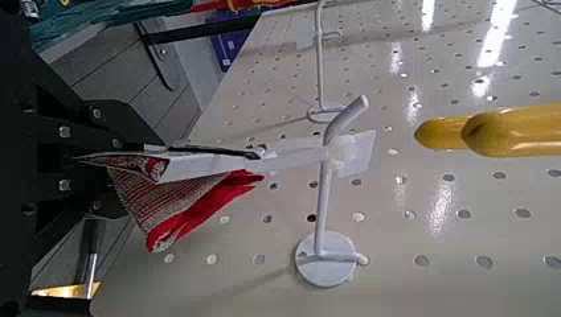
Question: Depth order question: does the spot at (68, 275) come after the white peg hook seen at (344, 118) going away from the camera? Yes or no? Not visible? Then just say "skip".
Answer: yes

